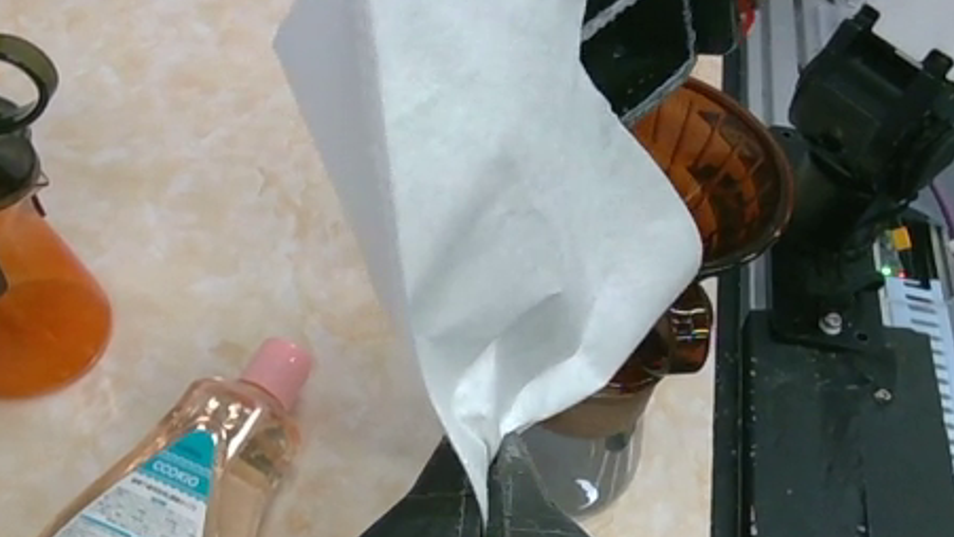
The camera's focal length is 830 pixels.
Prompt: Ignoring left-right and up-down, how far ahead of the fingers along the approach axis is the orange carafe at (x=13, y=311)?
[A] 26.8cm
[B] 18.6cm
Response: B

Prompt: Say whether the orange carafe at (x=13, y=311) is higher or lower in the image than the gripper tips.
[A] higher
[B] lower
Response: A

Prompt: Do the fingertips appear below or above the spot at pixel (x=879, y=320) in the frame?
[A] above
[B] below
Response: B

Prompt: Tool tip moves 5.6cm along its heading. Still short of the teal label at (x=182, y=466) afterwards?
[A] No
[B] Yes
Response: B

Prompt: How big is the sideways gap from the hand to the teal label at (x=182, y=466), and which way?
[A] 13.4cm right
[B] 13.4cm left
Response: B

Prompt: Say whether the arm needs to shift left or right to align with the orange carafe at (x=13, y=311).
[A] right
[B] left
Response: B

